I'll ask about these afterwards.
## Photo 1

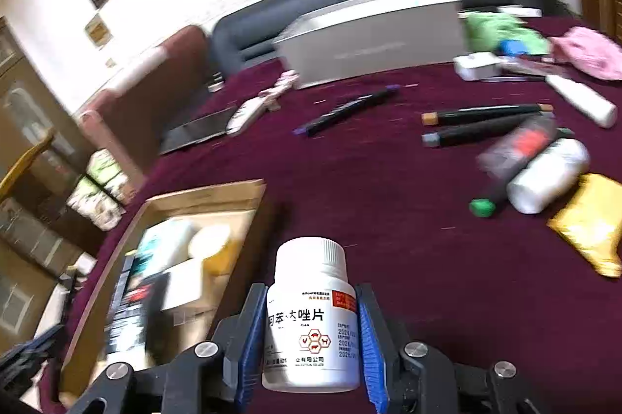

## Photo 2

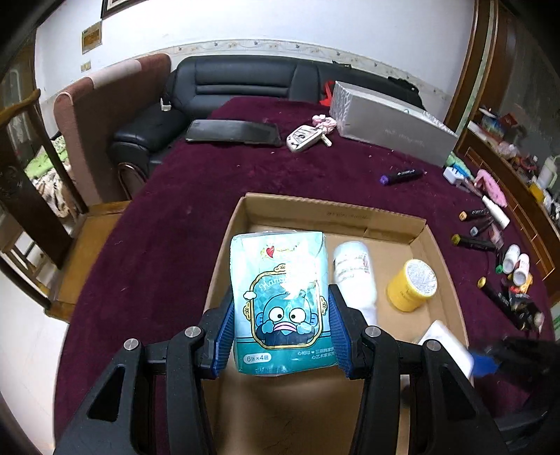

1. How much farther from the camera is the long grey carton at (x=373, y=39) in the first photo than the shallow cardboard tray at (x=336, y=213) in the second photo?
17.2 cm.
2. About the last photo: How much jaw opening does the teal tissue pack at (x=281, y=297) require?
About 4.4 cm.
